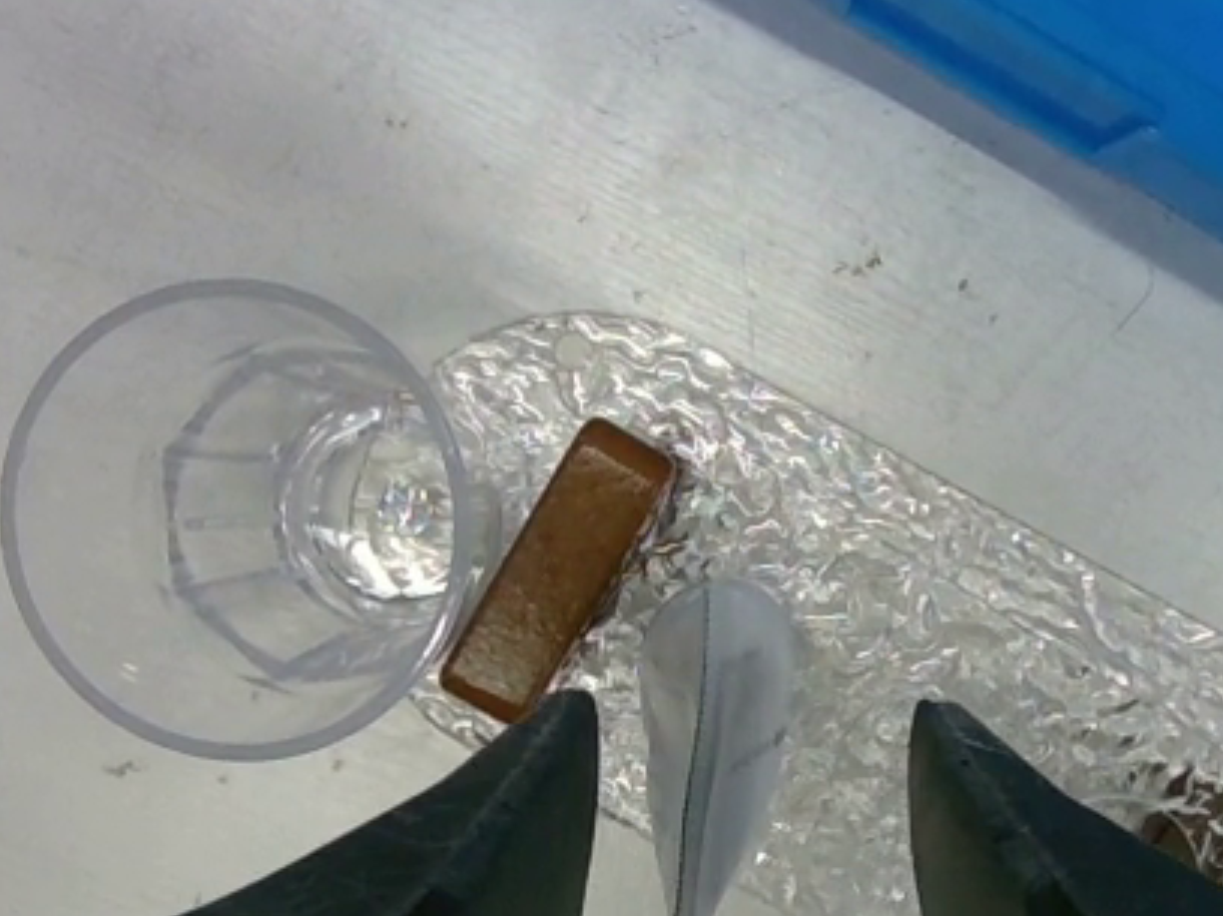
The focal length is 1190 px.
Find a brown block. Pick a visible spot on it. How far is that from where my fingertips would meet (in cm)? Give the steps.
Where the fingertips would meet: pixel (748, 725), depth ≈ 14.9 cm
Brown block: pixel (593, 512), depth ≈ 21.9 cm
Forward = object depth − fingertip depth = 21.9 − 14.9 = 7.0 cm
Right of the fingertips ≈ -3.0 cm
Down from the fingertips ≈ -3.0 cm
Straight-line distance = √(forward² + right² + down²) = √(7.0² + (-3.0)² + (-3.0)²) = 8.2 cm
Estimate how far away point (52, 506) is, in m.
0.212
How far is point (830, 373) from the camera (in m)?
0.300
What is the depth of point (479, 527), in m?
0.271
